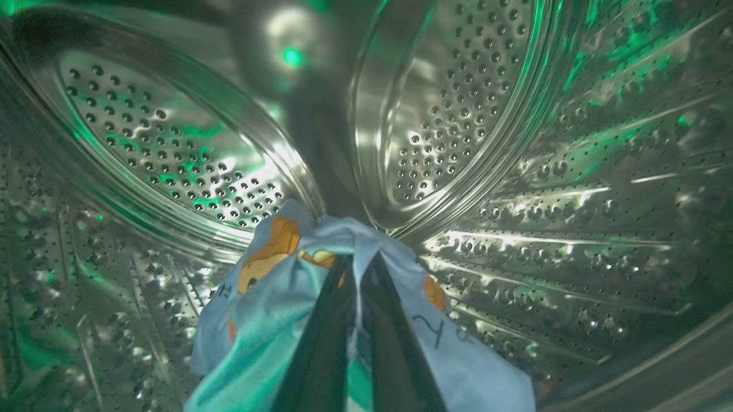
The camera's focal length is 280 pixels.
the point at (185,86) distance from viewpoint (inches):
9.1
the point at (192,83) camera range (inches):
9.1
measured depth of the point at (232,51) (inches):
8.6
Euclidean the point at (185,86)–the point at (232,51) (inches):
2.0
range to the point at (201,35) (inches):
8.2
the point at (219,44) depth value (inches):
8.4
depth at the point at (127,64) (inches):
8.5
